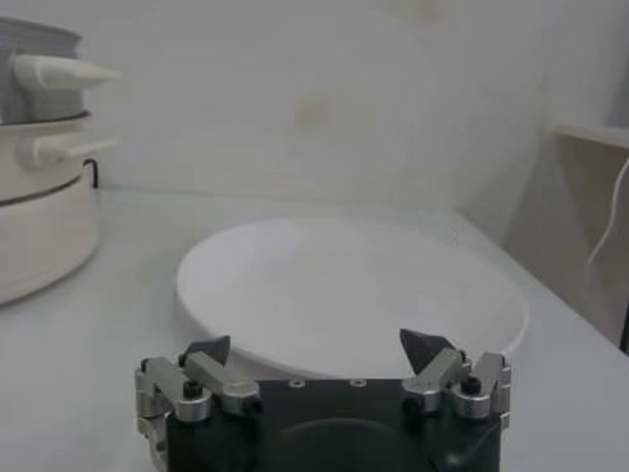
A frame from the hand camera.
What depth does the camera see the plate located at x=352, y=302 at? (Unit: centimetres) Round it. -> 40
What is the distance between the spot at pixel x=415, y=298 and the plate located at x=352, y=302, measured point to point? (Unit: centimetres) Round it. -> 6
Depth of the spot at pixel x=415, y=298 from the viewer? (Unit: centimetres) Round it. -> 41
